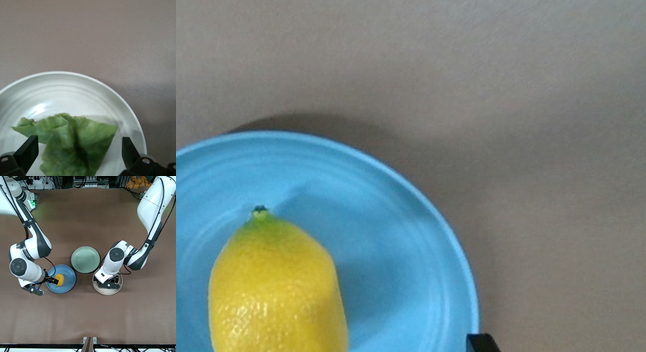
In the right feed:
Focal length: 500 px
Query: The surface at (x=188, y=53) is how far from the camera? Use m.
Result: 0.229 metres.
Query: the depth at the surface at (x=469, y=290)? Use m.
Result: 0.235 metres.
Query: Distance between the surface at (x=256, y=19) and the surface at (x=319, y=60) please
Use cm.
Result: 3.6 centimetres.
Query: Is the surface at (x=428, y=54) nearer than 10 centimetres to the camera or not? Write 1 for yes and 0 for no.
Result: 0
